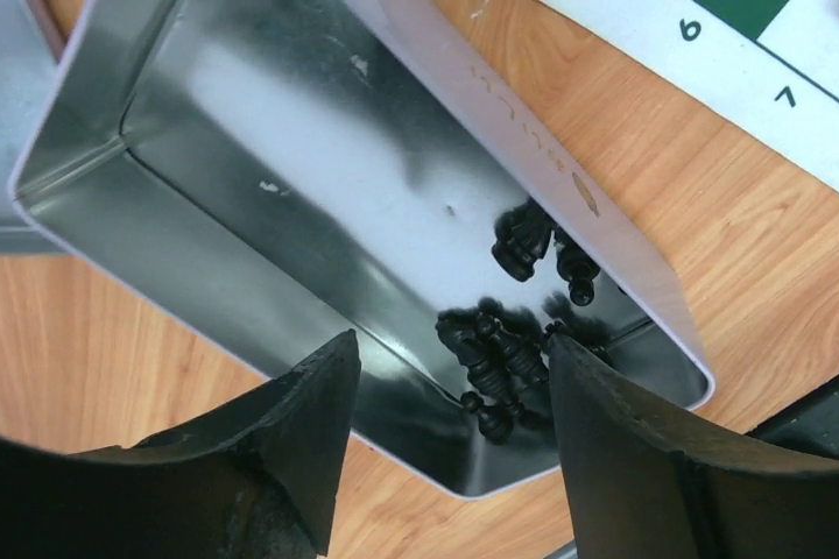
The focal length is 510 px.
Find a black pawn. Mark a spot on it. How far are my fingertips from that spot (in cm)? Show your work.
Where the fingertips would meet: at (454, 343), depth ≈ 14.9 cm
Black pawn: at (495, 424), depth ≈ 21.8 cm
Ahead = object depth - fingertip depth = 21.8 - 14.9 = 6.9 cm
Right of the fingertips ≈ 1.7 cm
Down from the fingertips ≈ 4.3 cm
Distance = √(ahead² + right² + down²) = √(6.9² + 1.7² + 4.3²) = 8.3 cm
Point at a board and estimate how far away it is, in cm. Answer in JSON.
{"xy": [825, 82], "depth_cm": 14.1}
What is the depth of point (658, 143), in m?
0.159
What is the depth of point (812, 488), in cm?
4.3
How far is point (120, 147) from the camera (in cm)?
17.2
